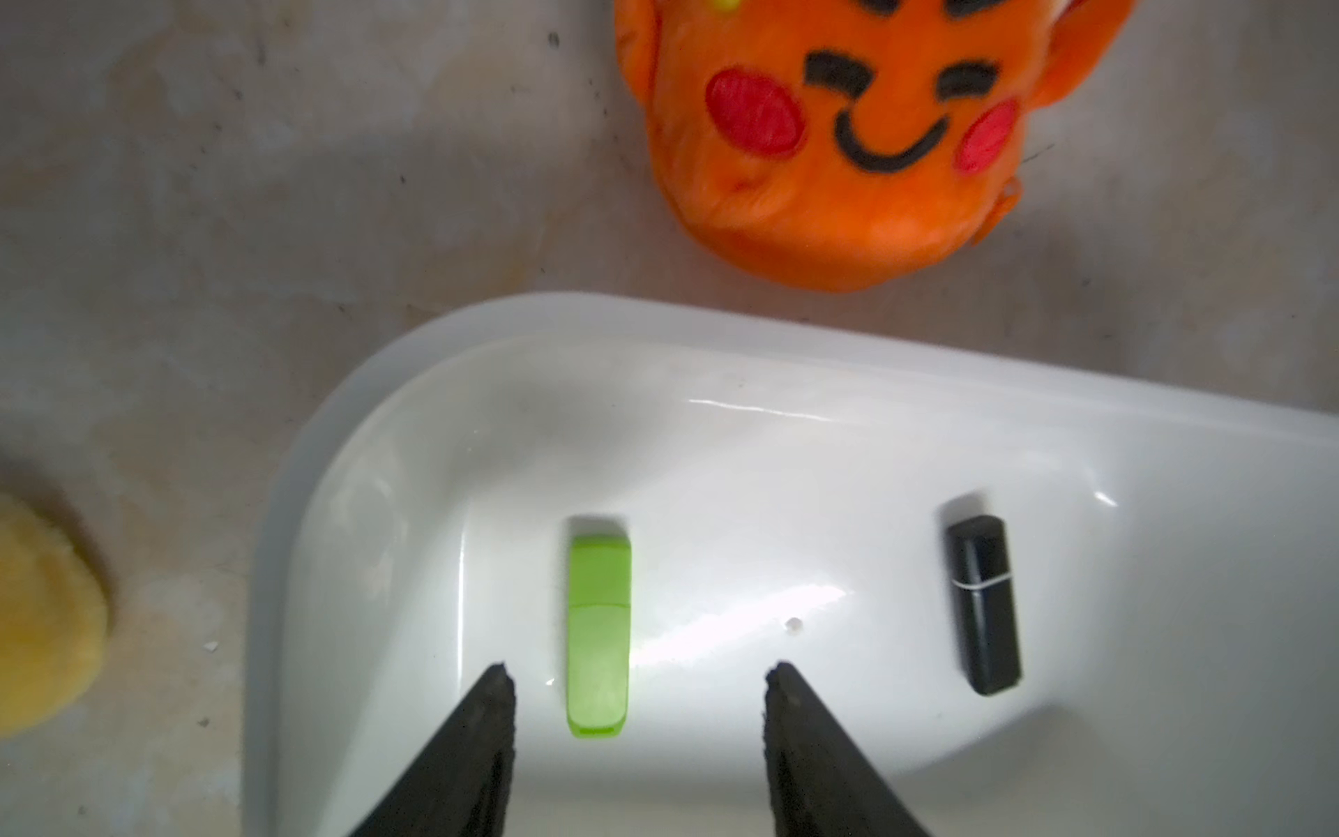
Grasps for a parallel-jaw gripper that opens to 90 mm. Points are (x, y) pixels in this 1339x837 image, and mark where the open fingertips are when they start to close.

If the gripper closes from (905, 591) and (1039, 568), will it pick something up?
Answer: Yes

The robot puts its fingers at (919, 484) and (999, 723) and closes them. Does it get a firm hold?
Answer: No

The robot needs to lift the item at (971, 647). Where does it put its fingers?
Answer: [[921, 619], [1026, 586]]

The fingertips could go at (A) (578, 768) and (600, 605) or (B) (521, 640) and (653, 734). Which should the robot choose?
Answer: B

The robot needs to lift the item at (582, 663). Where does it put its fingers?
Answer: [[531, 633], [665, 629]]

